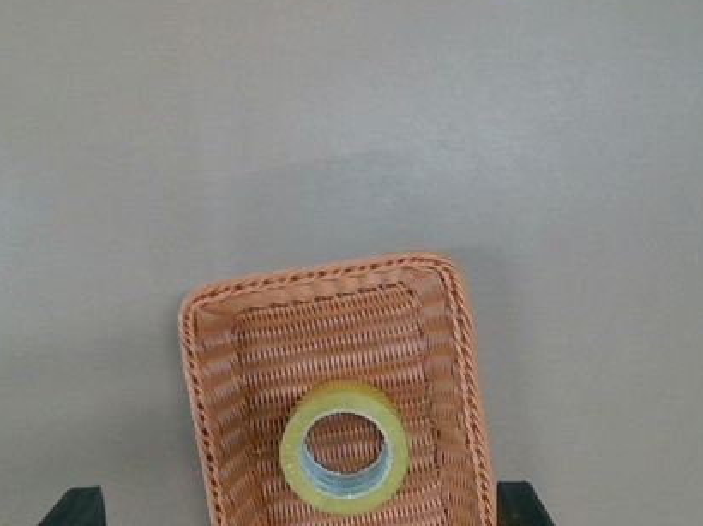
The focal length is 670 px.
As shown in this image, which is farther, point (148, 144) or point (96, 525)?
point (148, 144)

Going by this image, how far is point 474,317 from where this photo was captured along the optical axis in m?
0.619

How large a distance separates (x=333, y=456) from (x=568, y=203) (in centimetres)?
32.1

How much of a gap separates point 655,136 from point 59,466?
0.637 metres

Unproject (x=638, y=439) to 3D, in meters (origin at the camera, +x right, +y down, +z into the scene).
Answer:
(0.270, 0.166, 0.627)

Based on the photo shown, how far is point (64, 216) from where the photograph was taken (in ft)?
2.003

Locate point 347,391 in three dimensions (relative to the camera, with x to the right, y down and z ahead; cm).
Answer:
(-0.4, 11.1, 57.5)

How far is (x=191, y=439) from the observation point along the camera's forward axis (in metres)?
0.625

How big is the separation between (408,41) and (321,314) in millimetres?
262

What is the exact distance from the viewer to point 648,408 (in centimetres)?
62.5

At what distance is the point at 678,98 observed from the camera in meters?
0.605

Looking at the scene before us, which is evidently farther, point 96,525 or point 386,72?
point 386,72

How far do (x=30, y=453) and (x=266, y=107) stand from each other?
0.395m

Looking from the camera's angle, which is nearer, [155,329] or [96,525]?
[96,525]

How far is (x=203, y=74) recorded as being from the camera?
60.2cm

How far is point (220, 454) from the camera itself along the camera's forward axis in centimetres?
58.4

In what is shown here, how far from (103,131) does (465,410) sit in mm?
410

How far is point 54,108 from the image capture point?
0.604 meters

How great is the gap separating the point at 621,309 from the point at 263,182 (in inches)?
13.88

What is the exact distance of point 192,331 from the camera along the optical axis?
0.572 meters

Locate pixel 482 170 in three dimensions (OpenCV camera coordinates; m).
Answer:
(0.120, -0.085, 0.609)
